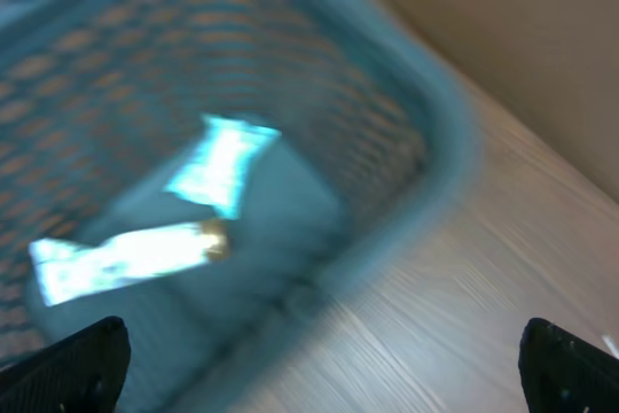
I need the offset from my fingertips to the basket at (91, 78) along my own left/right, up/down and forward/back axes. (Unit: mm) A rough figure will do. 190 mm left, 33 mm up and 252 mm forward from the fingertips.
